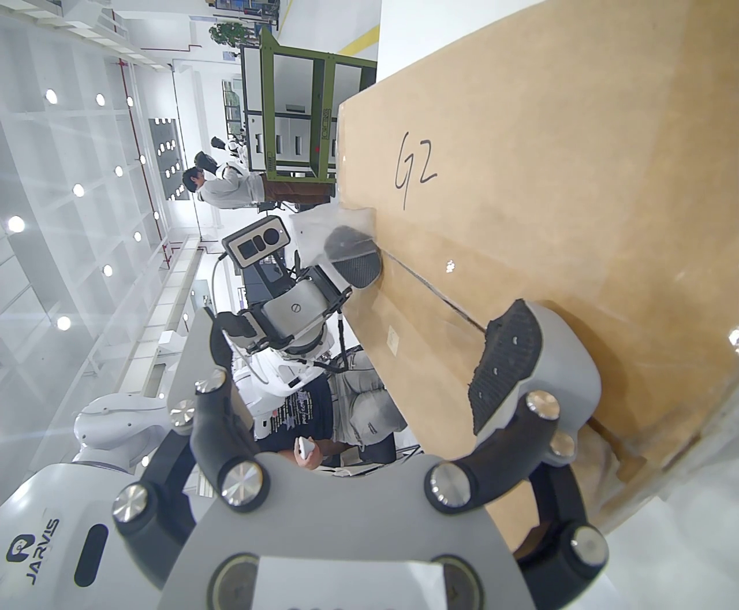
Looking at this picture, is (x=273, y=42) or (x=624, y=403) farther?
(x=273, y=42)

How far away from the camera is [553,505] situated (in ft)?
0.213

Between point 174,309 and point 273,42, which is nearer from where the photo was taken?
point 273,42

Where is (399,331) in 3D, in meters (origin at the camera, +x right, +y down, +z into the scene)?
(0.026, 0.029, 0.212)

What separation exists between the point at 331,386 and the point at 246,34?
565.2 centimetres

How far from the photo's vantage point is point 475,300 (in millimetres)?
125

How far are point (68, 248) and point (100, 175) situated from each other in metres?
1.553

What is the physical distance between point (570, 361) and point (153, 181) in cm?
737.8

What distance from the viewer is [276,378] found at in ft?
1.269

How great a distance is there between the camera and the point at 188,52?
4502 mm

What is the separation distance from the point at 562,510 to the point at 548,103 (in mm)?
113

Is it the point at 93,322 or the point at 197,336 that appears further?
the point at 93,322

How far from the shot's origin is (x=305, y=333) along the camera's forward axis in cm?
28.6

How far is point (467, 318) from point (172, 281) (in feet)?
22.140

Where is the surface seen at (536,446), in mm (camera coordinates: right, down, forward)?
(40, 36, 61)

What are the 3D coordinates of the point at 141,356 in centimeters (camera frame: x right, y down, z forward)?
(-400.7, 112.6, 470.1)

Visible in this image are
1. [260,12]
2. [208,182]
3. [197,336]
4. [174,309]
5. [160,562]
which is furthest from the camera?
[174,309]

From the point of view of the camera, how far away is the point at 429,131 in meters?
0.135

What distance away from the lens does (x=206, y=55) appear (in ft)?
14.919

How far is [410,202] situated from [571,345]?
117 millimetres

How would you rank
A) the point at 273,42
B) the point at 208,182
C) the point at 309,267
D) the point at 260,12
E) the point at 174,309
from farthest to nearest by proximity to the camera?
the point at 174,309 > the point at 260,12 > the point at 208,182 > the point at 273,42 > the point at 309,267

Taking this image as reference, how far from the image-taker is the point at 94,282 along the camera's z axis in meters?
4.201

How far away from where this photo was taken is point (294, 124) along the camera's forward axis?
5.261ft
